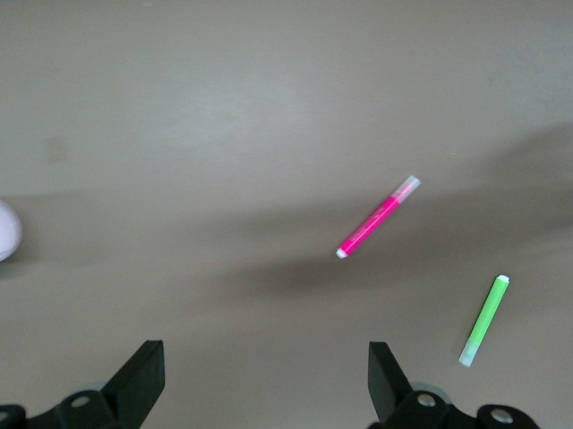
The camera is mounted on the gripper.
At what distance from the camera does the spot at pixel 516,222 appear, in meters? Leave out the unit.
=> 0.444
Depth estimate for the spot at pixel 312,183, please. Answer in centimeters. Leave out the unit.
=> 42.0
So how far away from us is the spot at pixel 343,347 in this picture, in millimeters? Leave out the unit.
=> 458
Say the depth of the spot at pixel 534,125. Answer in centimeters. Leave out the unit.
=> 42.5
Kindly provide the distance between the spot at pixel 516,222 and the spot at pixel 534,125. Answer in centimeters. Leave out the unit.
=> 12.3
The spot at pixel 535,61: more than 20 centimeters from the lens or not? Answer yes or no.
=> yes
